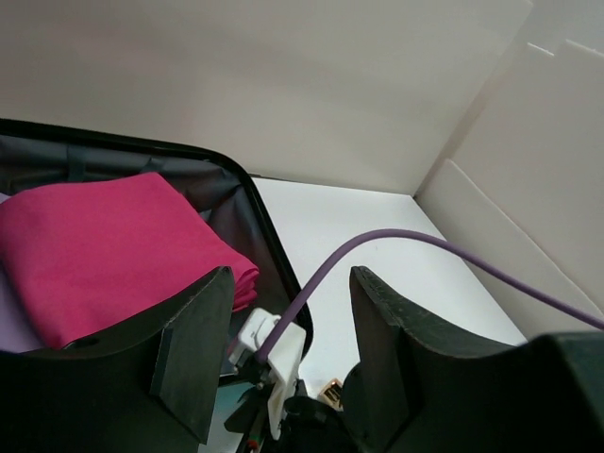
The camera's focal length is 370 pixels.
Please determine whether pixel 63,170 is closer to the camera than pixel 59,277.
no
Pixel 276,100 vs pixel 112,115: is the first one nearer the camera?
no
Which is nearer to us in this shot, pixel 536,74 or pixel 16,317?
pixel 16,317
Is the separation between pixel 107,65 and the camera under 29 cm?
no
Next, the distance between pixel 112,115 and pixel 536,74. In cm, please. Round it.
about 92 cm
